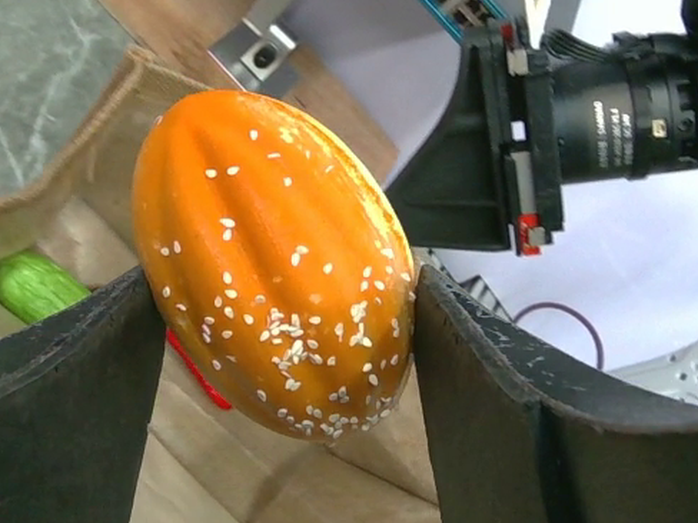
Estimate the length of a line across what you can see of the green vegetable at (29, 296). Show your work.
Actual size ≈ 4.5 cm
Endpoints: (14, 315), (56, 263)
Size in the image = √((56 - 14)² + (315 - 263)²) = 67 px
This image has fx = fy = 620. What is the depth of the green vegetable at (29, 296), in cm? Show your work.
Distance = focal length × actual size / size in the image = 620 × 4.5 / 67 = 41.6 cm
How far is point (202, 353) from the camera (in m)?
0.121
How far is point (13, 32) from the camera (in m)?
0.564
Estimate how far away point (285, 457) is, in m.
0.525
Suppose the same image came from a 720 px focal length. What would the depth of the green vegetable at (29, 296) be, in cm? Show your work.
Distance = focal length × actual size / size in the image = 720 × 4.5 / 67 = 48.4 cm
